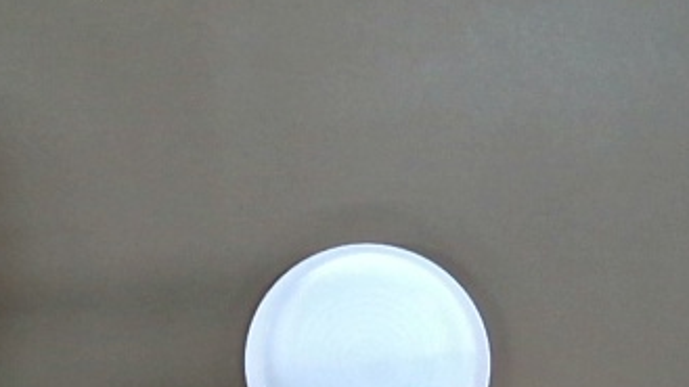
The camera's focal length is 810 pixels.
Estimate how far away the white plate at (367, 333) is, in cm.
61.3
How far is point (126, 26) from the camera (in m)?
0.592
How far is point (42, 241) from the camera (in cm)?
61.8
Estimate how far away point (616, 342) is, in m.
0.620
